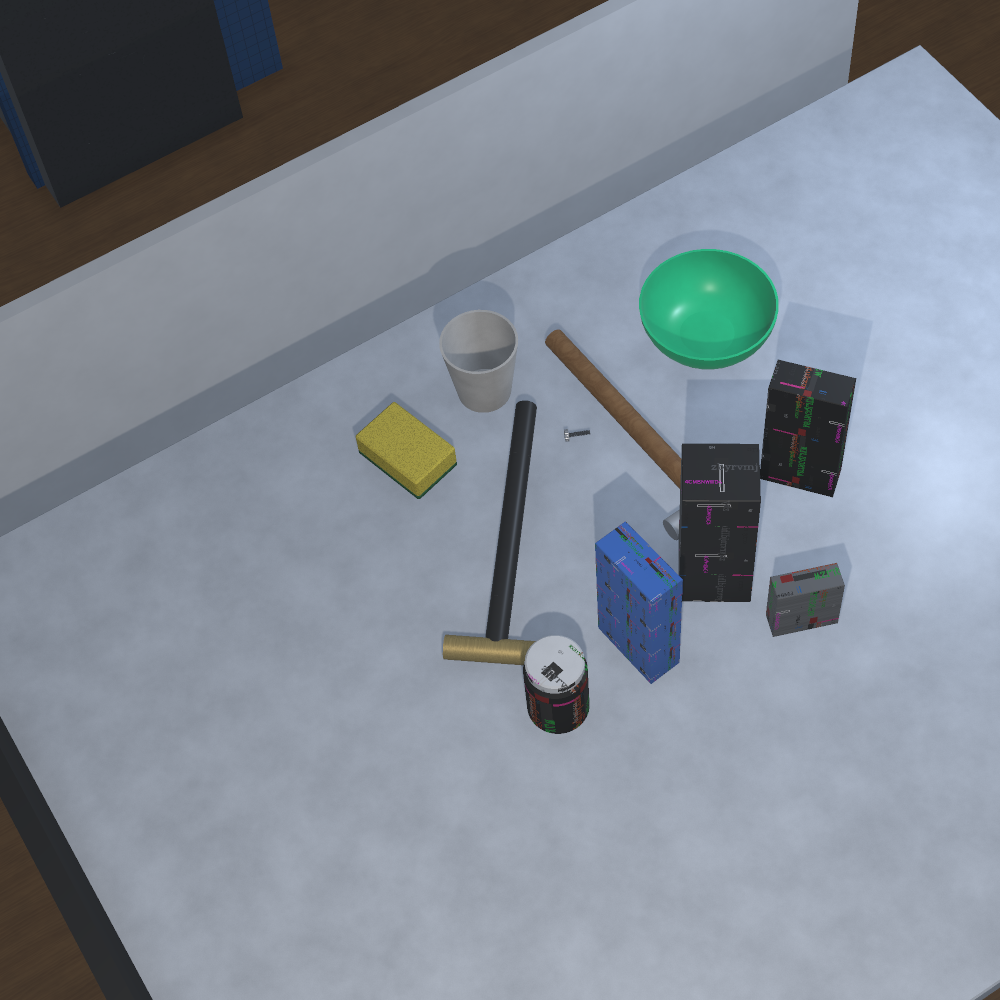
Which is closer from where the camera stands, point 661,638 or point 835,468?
point 661,638

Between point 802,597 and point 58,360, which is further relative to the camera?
point 58,360

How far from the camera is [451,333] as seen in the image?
2225 mm

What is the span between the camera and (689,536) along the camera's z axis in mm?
1999

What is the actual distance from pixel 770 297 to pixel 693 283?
101 millimetres

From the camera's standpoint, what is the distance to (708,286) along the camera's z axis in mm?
2320

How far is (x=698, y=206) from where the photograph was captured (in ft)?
7.898

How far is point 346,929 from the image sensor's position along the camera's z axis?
6.398 ft

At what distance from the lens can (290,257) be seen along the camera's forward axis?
93.05 inches

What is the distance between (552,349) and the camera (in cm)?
228.9

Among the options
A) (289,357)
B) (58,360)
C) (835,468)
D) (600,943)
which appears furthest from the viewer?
(289,357)

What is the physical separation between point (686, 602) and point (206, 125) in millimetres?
1722

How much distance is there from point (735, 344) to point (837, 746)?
1.710 feet

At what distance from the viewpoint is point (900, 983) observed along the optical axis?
1.887 m

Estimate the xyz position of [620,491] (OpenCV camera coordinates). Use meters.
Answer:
(0.137, -0.010, 2.199)

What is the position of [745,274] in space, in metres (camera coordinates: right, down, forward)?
(0.291, -0.267, 2.297)

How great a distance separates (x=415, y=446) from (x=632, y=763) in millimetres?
448
